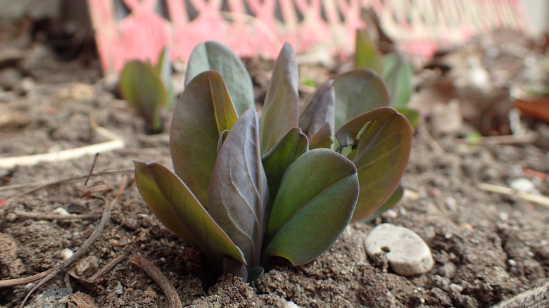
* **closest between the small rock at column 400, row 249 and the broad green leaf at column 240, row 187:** the broad green leaf
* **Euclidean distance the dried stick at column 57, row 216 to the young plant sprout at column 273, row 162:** 3.7 inches
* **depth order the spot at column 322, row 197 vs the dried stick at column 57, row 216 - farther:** the dried stick at column 57, row 216
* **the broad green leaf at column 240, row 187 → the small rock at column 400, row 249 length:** 3.3 inches
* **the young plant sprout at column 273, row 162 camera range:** 7.8 inches
